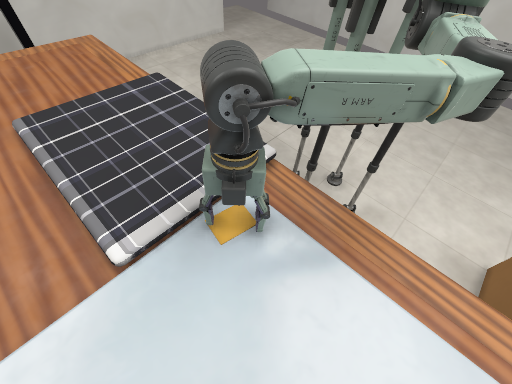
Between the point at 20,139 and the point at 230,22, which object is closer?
the point at 20,139

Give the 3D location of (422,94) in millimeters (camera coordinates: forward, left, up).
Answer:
(281, -190, 111)

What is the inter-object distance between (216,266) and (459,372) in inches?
14.51

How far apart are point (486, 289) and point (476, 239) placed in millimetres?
331

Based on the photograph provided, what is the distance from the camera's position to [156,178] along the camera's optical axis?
19.41 inches

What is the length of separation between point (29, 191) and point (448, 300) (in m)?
0.783

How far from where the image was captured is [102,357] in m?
0.318

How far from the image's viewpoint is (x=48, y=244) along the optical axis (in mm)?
415

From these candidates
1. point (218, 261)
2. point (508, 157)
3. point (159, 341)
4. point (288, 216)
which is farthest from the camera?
point (508, 157)

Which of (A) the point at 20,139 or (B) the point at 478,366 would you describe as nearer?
(B) the point at 478,366

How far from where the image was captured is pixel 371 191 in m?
1.557

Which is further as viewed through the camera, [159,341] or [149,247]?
[149,247]

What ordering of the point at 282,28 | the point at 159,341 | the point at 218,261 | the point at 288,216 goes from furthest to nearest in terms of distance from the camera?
the point at 282,28, the point at 288,216, the point at 218,261, the point at 159,341

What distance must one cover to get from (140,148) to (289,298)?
434 millimetres

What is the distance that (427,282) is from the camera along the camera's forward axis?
424 mm

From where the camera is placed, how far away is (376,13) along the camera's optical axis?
66.9cm

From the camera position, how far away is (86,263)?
0.399 m

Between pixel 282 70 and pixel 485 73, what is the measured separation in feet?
0.821

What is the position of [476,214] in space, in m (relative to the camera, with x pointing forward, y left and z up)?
(1.497, -1.339, -0.137)

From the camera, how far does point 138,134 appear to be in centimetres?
57.3

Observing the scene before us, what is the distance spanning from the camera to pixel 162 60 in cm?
248.4

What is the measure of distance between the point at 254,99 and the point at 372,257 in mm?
365

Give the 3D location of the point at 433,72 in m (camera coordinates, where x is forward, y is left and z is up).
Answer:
(0.266, -0.191, 0.129)
